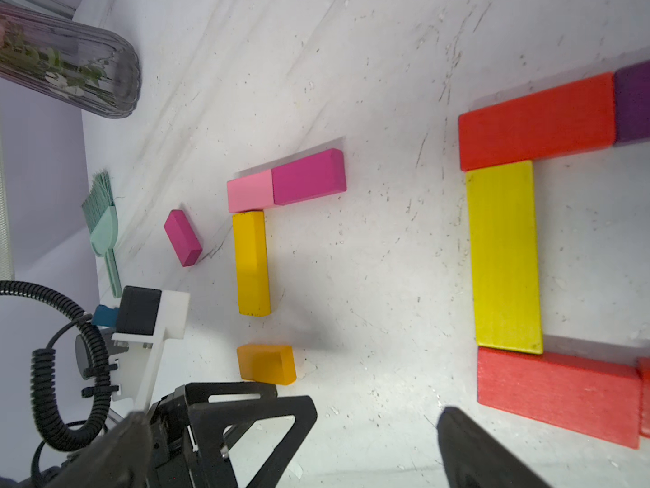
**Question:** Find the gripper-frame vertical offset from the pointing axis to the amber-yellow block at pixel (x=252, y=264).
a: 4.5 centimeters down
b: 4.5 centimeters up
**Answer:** a

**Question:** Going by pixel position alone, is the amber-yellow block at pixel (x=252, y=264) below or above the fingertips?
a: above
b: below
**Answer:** a

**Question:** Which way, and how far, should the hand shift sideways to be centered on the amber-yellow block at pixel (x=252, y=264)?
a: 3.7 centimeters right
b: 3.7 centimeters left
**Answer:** b

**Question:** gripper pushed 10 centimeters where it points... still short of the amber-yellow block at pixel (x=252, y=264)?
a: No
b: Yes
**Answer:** b

